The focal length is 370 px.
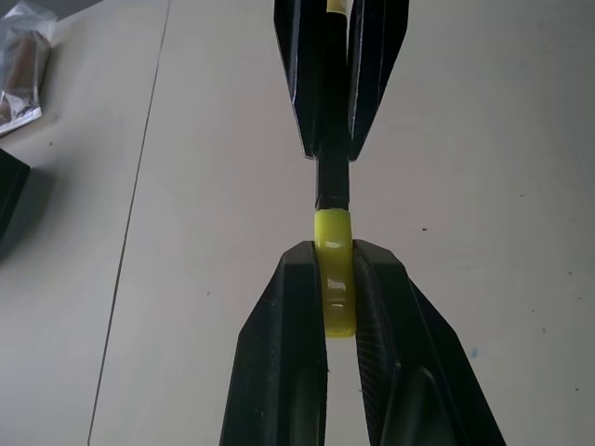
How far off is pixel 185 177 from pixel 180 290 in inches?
3.63

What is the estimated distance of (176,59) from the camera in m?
0.37

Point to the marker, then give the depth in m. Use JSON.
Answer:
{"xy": [332, 177], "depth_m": 0.104}

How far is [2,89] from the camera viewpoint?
0.41 meters

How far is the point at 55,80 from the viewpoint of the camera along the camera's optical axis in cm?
44.6

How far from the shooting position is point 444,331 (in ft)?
0.22

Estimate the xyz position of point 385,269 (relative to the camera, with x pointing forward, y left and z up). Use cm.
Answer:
(7.6, -1.8, -0.9)

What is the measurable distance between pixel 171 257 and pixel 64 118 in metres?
0.26

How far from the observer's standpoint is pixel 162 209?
0.899 ft

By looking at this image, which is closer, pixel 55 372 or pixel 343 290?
pixel 343 290

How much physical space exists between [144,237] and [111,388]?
102 mm

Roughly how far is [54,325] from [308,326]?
0.27 meters

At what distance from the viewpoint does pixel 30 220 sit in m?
0.33

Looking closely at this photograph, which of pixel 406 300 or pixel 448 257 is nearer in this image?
pixel 406 300

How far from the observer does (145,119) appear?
0.34 m

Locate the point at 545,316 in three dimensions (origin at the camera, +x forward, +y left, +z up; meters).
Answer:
(0.154, -0.105, -0.039)

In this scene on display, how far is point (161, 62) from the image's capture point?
0.38 m

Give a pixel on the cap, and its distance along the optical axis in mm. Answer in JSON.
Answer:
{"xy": [336, 270], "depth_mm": 92}

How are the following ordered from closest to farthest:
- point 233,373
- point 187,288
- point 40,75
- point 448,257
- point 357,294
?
point 233,373
point 357,294
point 448,257
point 187,288
point 40,75
